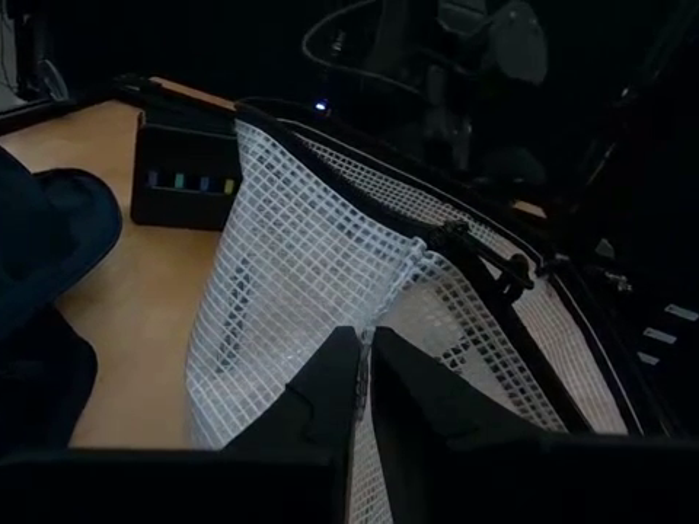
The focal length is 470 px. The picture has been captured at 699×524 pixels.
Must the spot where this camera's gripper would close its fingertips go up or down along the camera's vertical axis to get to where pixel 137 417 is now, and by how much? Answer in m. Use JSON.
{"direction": "down", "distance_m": 0.077}

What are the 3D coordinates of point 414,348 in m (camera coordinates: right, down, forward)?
(0.012, 0.016, 0.090)

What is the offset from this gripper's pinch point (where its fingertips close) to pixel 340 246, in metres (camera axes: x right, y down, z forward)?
(-0.003, -0.024, 0.020)

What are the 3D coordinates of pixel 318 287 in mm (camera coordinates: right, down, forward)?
(-9, 7, 132)

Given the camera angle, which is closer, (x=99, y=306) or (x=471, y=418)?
(x=471, y=418)

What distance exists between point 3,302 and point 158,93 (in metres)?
0.61

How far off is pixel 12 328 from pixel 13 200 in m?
0.09

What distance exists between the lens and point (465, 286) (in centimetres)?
11.5

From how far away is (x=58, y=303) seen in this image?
33.5cm

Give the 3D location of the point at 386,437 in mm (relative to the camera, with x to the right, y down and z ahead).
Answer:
(6, 31, 84)

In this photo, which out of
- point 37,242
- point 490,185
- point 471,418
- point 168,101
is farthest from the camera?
point 168,101

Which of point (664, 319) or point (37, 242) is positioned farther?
point (664, 319)

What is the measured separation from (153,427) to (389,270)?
0.23 meters

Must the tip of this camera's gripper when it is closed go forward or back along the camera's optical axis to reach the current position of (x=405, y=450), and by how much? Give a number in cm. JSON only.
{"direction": "back", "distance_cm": 3.6}

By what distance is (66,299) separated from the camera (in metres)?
0.34

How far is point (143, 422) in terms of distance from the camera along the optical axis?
0.28 metres

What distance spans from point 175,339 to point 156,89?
56.2 centimetres

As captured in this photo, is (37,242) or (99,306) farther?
(99,306)

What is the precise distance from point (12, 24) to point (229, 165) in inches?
107.72

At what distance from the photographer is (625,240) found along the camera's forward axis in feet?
2.35

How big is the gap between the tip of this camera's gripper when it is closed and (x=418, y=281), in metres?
0.02

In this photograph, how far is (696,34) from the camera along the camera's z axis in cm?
60.1

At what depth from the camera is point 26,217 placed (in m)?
0.27

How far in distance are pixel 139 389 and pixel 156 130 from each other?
22.9 centimetres

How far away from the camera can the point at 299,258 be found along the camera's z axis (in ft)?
0.44

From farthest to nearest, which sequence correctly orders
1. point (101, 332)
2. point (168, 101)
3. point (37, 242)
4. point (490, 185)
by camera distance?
point (168, 101)
point (490, 185)
point (101, 332)
point (37, 242)

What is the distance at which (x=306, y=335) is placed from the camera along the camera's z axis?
0.441ft
